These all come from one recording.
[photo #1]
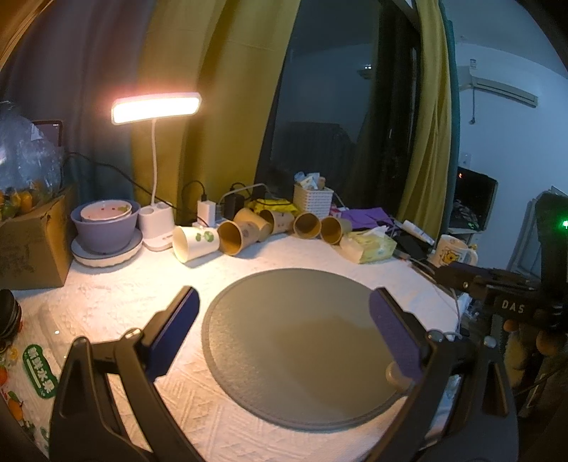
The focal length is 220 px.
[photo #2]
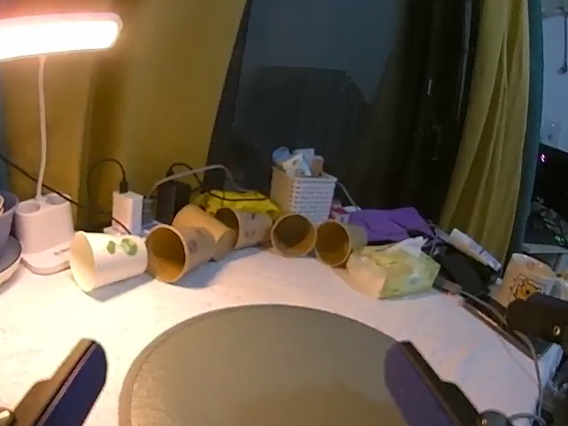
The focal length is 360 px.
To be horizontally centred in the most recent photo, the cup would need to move right.
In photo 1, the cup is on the left.
